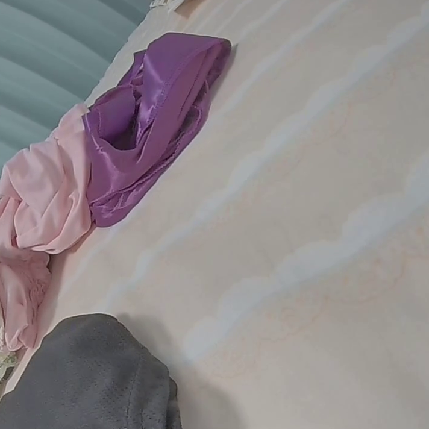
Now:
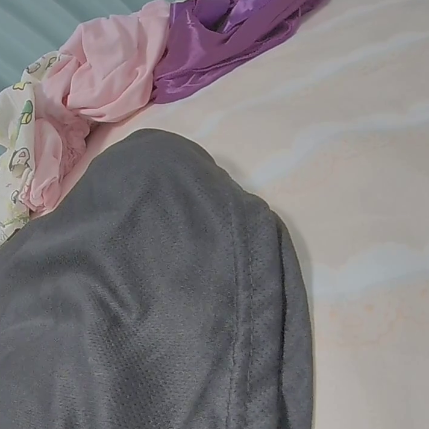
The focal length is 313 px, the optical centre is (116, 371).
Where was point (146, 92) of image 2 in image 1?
[85, 217]
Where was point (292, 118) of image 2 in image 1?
[215, 261]
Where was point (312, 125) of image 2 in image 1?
[235, 272]
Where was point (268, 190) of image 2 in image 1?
[199, 378]
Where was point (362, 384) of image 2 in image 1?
out of view
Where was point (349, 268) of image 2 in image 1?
out of view
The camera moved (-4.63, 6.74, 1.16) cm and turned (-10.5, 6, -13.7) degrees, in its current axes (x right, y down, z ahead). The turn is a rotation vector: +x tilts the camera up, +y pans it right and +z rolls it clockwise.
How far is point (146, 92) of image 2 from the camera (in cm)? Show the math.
In image 1: (85, 217)
Lens distortion: too large to triangulate
Estimated depth ~ 24.6 cm
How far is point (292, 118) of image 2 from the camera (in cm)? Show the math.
In image 1: (215, 261)
Lens distortion: too large to triangulate
Estimated depth ~ 12.4 cm
